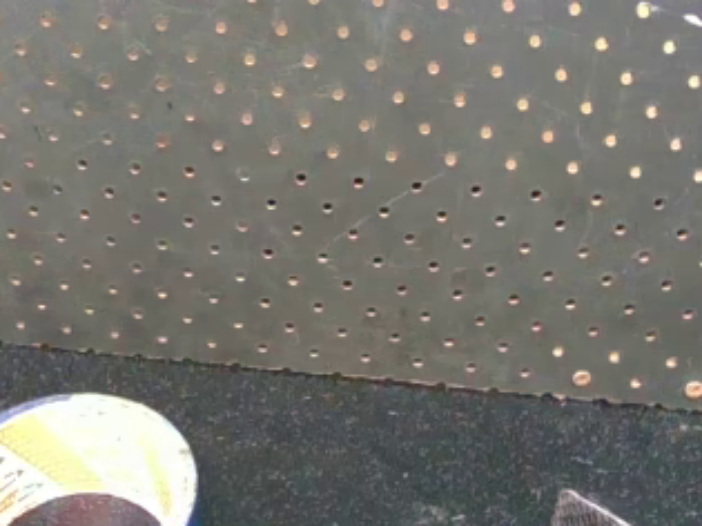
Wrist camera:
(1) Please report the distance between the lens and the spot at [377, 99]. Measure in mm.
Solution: It's about 322 mm away.
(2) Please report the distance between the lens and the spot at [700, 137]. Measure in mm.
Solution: Estimated at 335 mm.
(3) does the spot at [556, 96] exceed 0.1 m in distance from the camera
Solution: Yep.
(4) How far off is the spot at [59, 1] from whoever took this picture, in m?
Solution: Maybe 0.300 m.
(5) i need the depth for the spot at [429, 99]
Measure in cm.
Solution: Somewhere near 32.3 cm.
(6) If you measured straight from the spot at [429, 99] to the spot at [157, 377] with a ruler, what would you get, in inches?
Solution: Close to 7.3 in.
